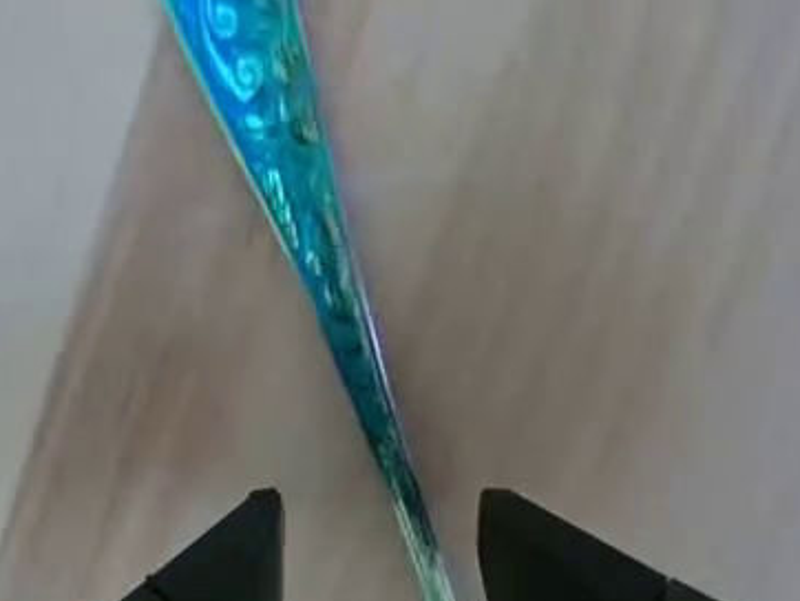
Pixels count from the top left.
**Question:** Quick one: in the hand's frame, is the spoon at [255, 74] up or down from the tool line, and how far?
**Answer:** The gripper should go 64 millimetres up.

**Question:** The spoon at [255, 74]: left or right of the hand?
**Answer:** I'm going with left.

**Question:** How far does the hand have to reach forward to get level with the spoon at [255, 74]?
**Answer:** About 12 millimetres along the axis.

